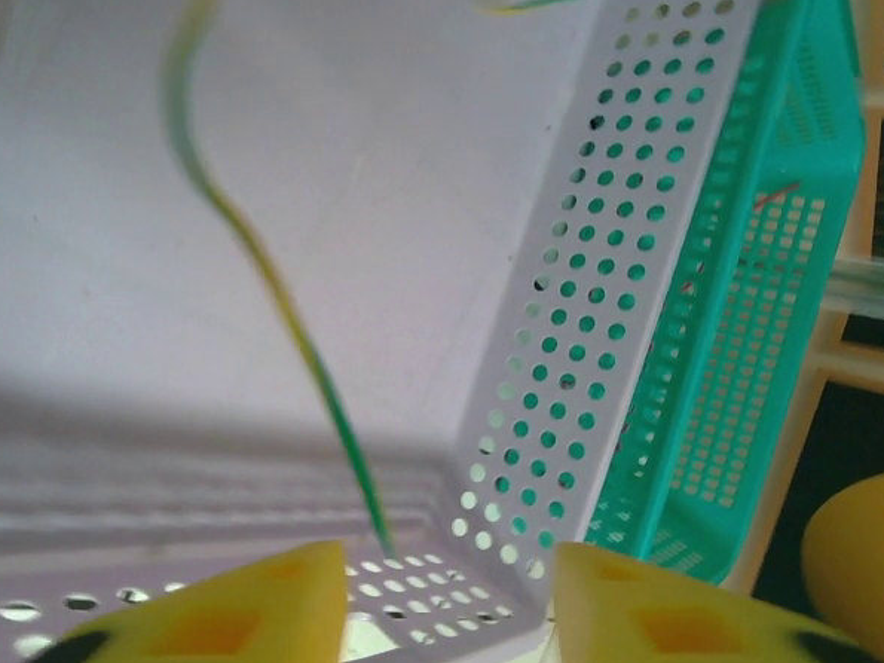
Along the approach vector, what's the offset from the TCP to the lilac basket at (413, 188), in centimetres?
18.2
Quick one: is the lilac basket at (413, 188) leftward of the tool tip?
Yes.
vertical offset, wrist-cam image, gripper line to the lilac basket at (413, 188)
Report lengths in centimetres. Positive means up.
2.5
